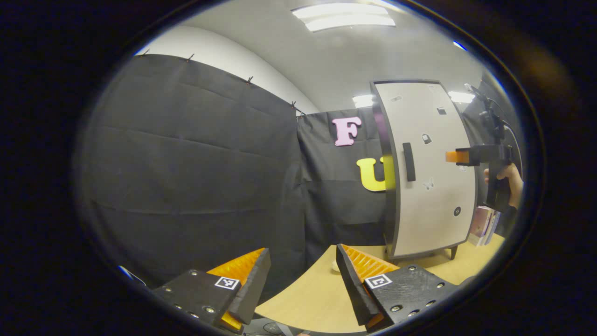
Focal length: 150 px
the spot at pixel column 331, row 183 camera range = 130.8cm
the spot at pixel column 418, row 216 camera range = 39.9cm
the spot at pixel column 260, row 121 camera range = 112.2cm
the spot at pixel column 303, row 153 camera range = 148.1cm
